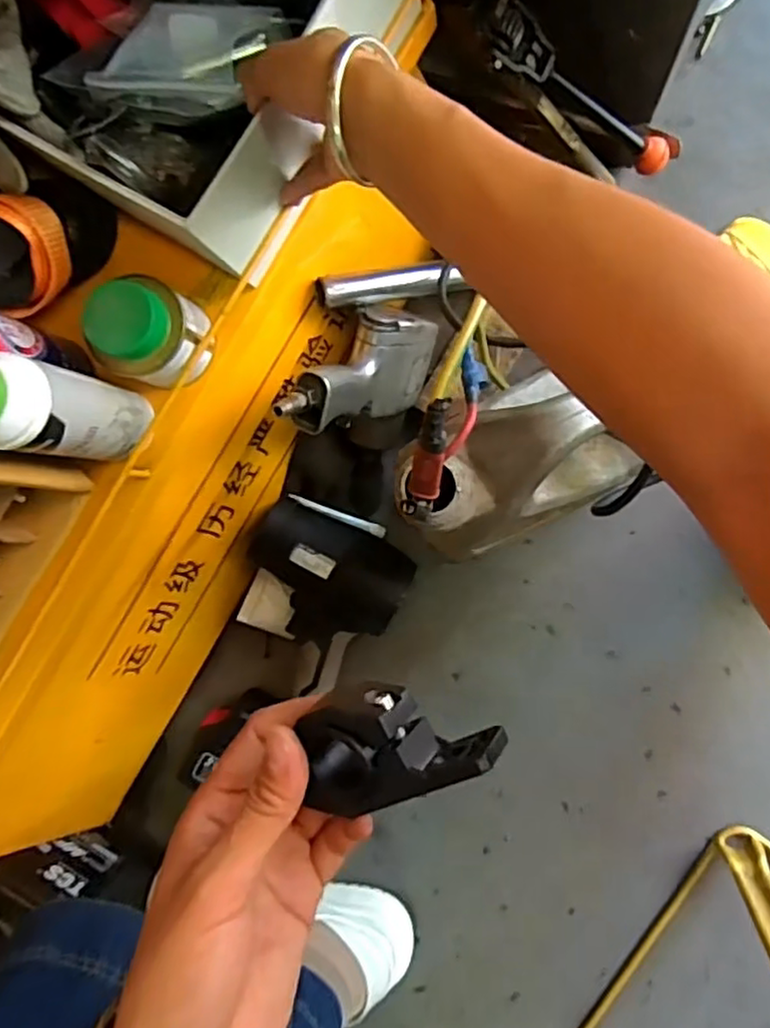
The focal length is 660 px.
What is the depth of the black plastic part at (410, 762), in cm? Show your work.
Opposite edges: (307, 782), (507, 738)
Physical size ≈ 7.2 cm
Size in the image = √((507 - 307)² + (782 - 738)²) = 205 px
Depth = focal length · physical size / size in the image = 660 · 7.2 / 205 = 23.2 cm
